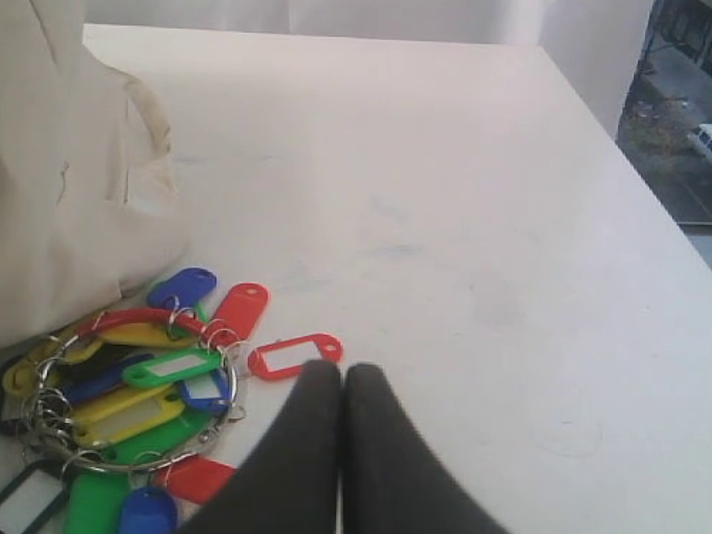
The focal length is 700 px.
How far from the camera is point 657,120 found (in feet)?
6.77

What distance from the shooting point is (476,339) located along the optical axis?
37.4 centimetres

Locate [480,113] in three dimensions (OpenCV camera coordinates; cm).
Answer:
(10.5, -12.9, 58.7)

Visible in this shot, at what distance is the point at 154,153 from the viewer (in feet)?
1.44

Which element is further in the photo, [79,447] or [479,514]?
[79,447]

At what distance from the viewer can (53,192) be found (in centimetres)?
30.0

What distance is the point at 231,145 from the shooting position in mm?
517

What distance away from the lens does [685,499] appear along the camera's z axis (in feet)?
1.01

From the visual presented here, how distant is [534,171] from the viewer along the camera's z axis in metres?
0.52

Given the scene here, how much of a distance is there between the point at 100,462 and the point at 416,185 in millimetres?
283

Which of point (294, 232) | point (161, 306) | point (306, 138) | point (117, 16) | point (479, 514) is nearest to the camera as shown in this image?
point (479, 514)

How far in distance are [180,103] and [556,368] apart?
36.9 centimetres

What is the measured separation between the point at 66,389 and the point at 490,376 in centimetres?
19.9

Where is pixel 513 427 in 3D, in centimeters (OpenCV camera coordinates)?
(7.2, 7.4, 33.1)

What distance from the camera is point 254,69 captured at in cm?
62.9

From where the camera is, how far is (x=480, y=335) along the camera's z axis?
0.38 m

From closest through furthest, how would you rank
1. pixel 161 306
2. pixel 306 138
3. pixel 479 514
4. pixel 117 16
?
pixel 479 514
pixel 161 306
pixel 306 138
pixel 117 16

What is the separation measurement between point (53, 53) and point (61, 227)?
0.247 ft

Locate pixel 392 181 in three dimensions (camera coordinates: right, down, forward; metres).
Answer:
(0.026, -0.060, 0.492)

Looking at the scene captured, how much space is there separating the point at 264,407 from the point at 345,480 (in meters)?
0.23

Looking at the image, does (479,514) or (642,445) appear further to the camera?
(642,445)

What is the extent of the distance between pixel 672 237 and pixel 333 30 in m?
0.47

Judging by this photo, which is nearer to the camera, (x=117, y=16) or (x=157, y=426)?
(x=157, y=426)
